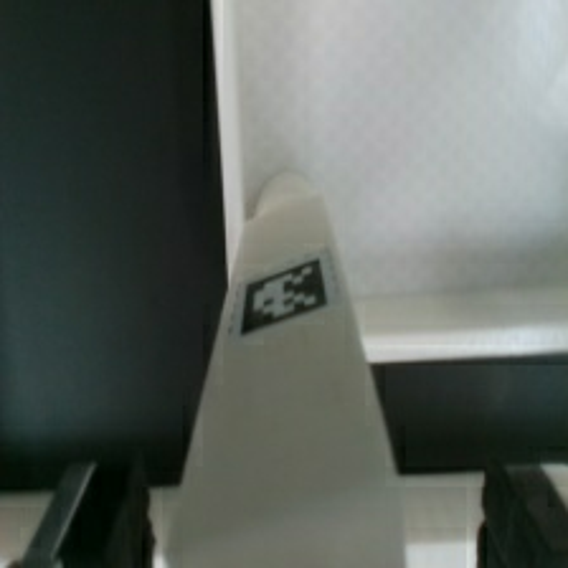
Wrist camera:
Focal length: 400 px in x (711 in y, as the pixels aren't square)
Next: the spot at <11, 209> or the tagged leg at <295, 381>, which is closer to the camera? The closer one is the tagged leg at <295, 381>.
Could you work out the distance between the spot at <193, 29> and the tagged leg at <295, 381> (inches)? It comes to 5.0 in.
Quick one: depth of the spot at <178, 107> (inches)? Around 6.8 in.
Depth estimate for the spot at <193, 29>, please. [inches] The spot at <193, 29> sits about 6.5 in away.
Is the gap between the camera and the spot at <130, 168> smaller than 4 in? no
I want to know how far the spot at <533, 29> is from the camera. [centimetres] Around 16.9 cm.
